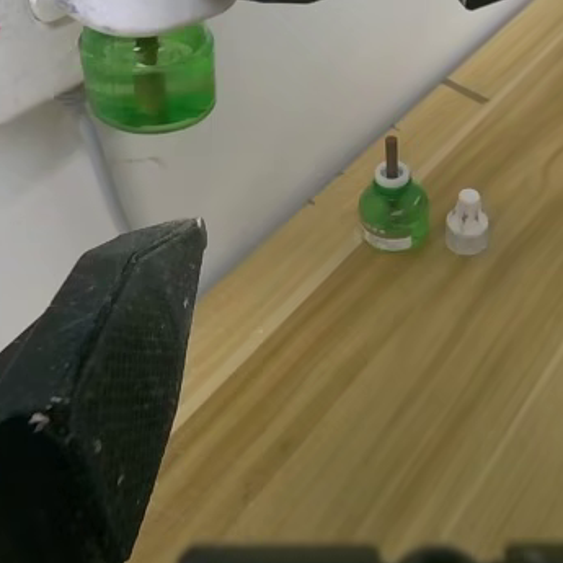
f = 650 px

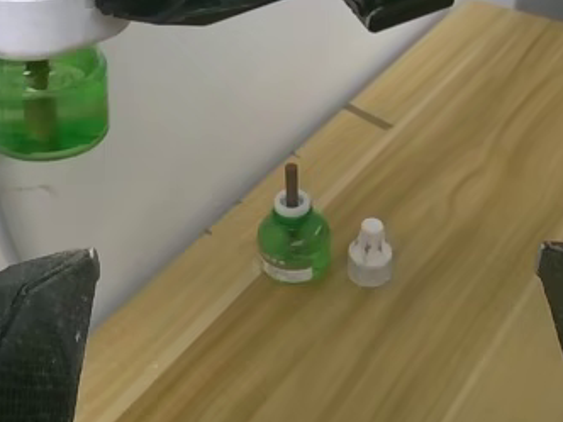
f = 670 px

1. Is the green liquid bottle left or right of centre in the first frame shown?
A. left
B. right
A
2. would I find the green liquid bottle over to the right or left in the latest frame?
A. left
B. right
A
